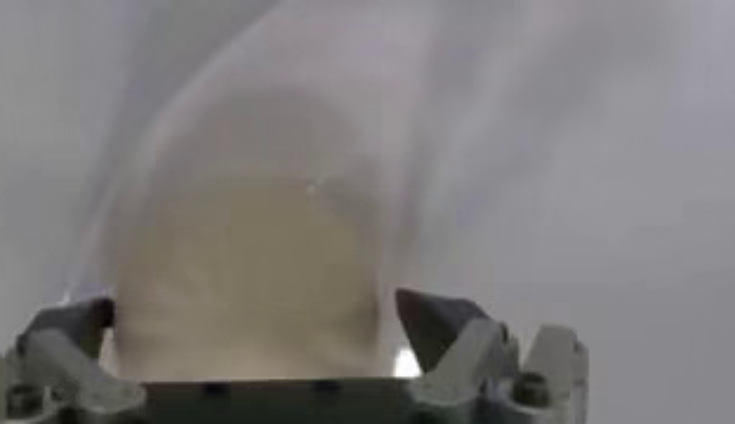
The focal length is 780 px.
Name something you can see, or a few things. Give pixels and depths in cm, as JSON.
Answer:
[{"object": "steamed baozi", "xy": [255, 246], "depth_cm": 23.3}]

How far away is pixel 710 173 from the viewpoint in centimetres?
25.3

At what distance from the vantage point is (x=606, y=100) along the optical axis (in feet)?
0.819

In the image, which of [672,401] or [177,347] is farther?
[672,401]

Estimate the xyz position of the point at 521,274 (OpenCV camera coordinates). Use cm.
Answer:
(4.6, 1.9, 25.5)

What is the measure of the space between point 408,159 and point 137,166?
0.085 m

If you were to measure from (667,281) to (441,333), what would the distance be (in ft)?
0.285

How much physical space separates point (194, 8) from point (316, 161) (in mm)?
69

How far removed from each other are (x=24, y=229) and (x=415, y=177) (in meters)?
0.133

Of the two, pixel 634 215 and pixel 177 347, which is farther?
pixel 634 215

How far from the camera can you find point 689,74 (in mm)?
248

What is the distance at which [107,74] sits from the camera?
0.255 metres

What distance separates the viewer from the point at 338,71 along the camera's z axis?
0.239 metres

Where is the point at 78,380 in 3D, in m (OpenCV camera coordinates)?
(-0.060, 0.035, 0.157)

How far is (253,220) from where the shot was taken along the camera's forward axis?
235mm

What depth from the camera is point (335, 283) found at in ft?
0.772

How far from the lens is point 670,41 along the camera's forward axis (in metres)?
0.245
